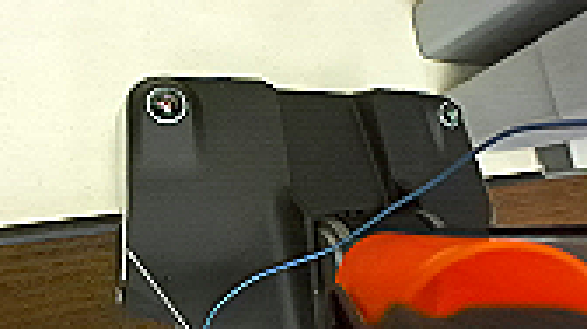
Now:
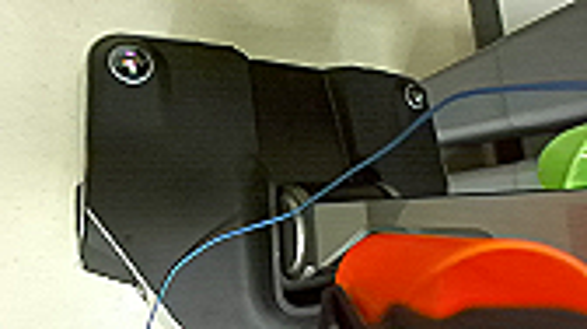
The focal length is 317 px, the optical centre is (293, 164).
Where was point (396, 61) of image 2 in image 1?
[424, 77]
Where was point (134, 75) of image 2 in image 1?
[170, 114]
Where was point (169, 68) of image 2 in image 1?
[202, 105]
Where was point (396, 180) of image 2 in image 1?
[438, 208]
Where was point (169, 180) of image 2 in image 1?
[205, 218]
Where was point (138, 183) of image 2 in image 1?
[175, 223]
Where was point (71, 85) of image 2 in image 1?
[111, 127]
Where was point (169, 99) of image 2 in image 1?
[203, 137]
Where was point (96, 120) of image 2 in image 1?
[135, 163]
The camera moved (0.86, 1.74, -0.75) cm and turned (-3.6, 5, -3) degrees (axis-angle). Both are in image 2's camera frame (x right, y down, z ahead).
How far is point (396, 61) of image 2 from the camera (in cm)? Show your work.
Match in image 1: (424, 77)
Lens distortion: small
Without the rotation = (424, 77) rotated by (3.6, -5, 3) degrees = (400, 65)
Disparity in x = 400 - 396 = 4 px, too small to triangulate
Depth ≈ 107.8 cm
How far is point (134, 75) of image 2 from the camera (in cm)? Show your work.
Match in image 1: (170, 114)
Lens distortion: small
Without the rotation = (170, 114) rotated by (3.6, -5, 3) degrees = (139, 83)
Disparity in y = 83 - 75 = 8 px, too small to triangulate
Depth ≈ 43.0 cm
